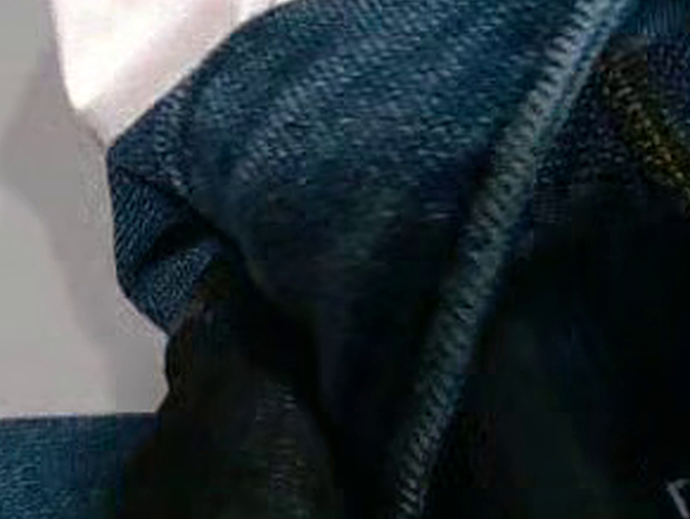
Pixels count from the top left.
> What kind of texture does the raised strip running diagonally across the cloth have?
Ridged, like close stitching
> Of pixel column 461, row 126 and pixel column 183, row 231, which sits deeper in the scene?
Pixel column 183, row 231 is more distant.
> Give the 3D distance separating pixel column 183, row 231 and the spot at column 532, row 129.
My estimate is 43 mm.
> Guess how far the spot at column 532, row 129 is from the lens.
Maybe 63 mm.
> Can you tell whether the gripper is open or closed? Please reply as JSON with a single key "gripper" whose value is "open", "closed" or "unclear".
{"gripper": "unclear"}
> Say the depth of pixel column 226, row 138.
Somewhere near 78 mm.
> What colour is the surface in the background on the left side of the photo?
Light grey
